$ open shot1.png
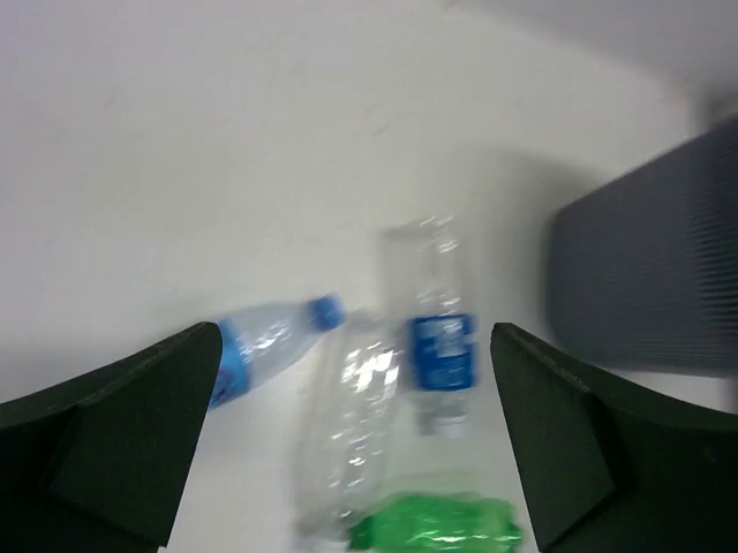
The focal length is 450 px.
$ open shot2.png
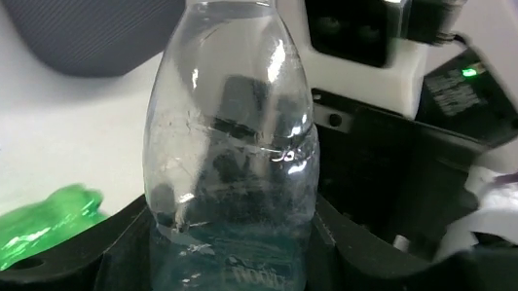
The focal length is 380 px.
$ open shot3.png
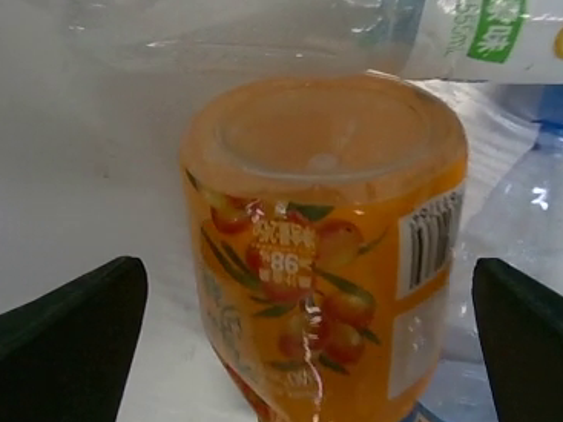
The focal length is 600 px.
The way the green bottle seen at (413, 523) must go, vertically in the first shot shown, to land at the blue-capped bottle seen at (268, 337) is up.
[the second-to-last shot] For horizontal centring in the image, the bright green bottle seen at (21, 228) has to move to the right.
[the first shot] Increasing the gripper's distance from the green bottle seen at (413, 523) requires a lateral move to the left.
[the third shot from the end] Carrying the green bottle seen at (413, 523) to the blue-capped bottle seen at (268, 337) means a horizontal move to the left in the frame.
